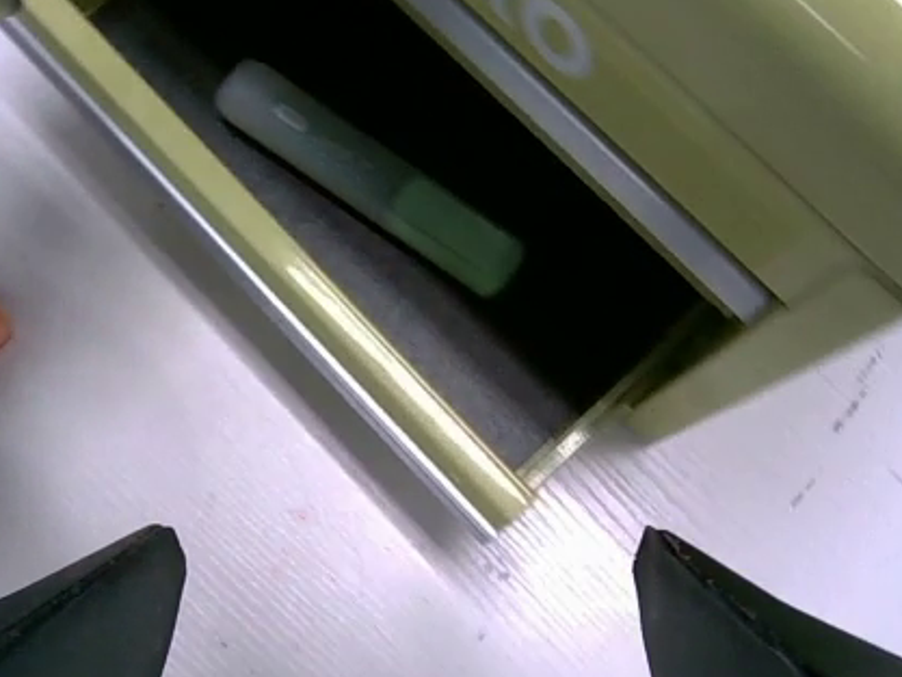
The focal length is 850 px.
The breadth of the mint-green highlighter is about 23mm.
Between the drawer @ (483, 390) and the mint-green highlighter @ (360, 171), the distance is 84mm.
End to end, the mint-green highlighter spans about 118mm.
